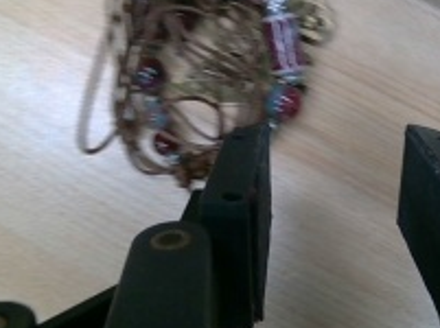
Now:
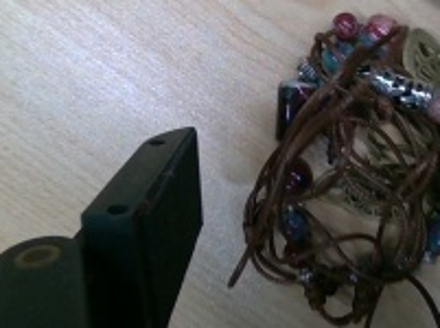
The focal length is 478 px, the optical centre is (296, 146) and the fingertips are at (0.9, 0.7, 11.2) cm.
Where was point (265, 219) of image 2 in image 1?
[134, 119]
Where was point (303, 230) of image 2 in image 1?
[166, 121]
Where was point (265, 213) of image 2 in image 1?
[131, 111]
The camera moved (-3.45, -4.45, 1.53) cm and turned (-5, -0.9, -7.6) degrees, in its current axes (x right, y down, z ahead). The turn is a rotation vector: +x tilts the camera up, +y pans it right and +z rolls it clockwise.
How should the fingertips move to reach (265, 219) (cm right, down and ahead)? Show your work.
Same point in image 1: (134, 119)
Lens distortion: small
With the camera's turn undone = (134, 119) rotated by (5, 0.9, 7.6) degrees = (148, 56)
Shift in y = 56 - 219 = -163 px
Pixels from centre = 56 - 146 = -90 px
Depth = (focal length * move down - pixels from centre * move ahead) / shift = (478 * (-4.45) - (-90) * 1.53) / (-163) = (-2127.1 - (-137.7)) / (-163) = -1989.4 / (-163) = 12.2 cm
Right of the camera = (x - centre x) * depth / focal length = (265 - 296) * 12.2 / 478 = -0.8 cm
Down from the camera = (y - centre y) * depth / focal length = (219 - 146) * 12.2 / 478 = 1.9 cm
From the fingertips = (right, down, depth) - fingertips = (-0.8, 1.9, 12.2) - (0.9, 0.7, 11.2) = (-1.7, 1.2, 1.0) cm
Would the fingertips close on that exact spot? maybe
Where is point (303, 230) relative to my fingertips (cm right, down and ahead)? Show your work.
Same point in image 1: (166, 121)
Lens distortion: small
With the camera's turn undone = (166, 121) rotated by (5, 0.9, 7.6) degrees = (180, 63)
Shift in y = 63 - 230 = -167 px
Pixels from centre = 63 - 146 = -83 px
Depth = (focal length * move down - pixels from centre * move ahead) / shift = (478 * (-4.45) - (-83) * 1.53) / (-167) = (-2127.1 - (-126.99)) / (-167) = -2000.11 / (-167) = 12.0 cm
Right of the camera = (x - centre x) * depth / focal length = (303 - 296) * 12.0 / 478 = 0.2 cm
Down from the camera = (y - centre y) * depth / focal length = (230 - 146) * 12.0 / 478 = 2.1 cm
From the fingertips = (right, down, depth) - fingertips = (0.2, 2.1, 12.0) - (0.9, 0.7, 11.2) = (-0.7, 1.4, 0.8) cm
Would the fingertips close on that exact spot? maybe
